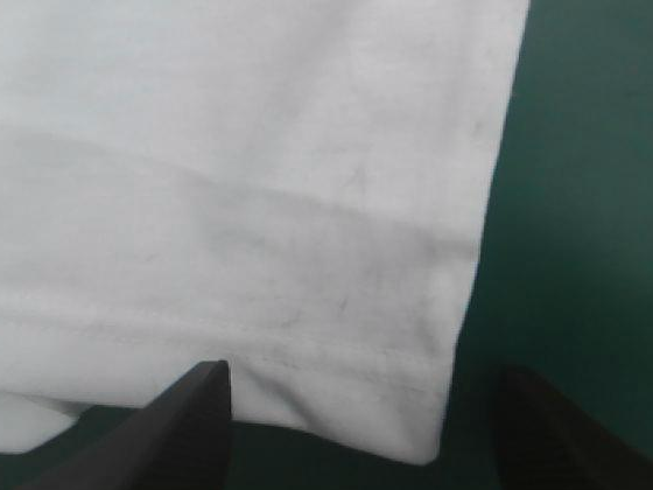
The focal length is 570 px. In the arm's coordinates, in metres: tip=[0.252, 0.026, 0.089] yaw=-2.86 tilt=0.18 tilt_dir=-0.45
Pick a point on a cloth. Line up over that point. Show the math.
Cloth: at (245, 183)
Spot straight below the gripper: (366, 392)
Error right in the picture: about -0.029 m
Error up in the picture: about 0.045 m
Picture right, in the arm's axes = (cos(yaw), sin(yaw)) = (cos(-2.86), sin(-2.86)) = (-0.961, -0.278)
Picture up, in the arm's axes = (-sin(yaw), cos(yaw)) = (0.278, -0.961)
Move = error right * picture right + error up * picture up = -0.029 * (-0.961, -0.278) + 0.045 * (0.278, -0.961) = (0.040, -0.035) m
Target = tip + move = (0.252, 0.026) + (0.040, -0.035) = (0.292, -0.009) m
Distance to move = sqrt(0.040^2 + (-0.035)^2) = 0.053 m
Lined up before moving (within 0.02 m)? 0.053 >= 0.02, so no
